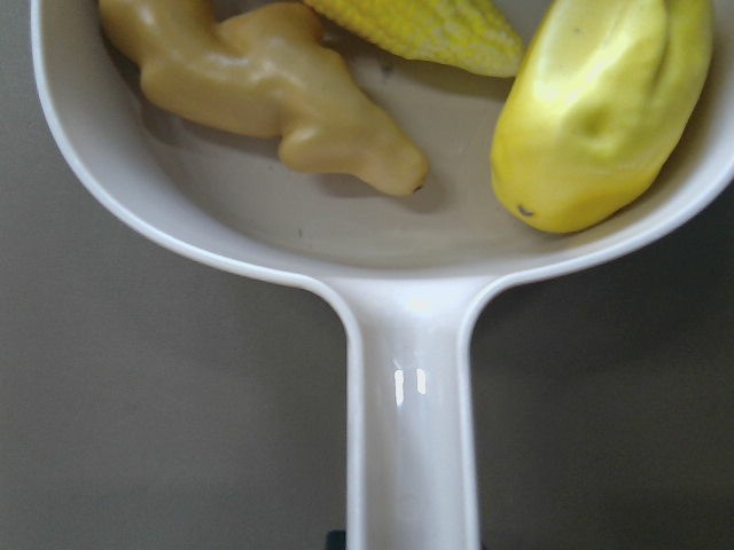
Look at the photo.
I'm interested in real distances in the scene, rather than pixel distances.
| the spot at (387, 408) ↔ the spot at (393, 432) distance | 7 mm |
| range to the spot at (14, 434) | 221 mm |
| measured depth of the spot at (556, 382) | 214 mm |
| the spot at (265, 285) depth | 215 mm |
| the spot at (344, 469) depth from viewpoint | 218 mm |
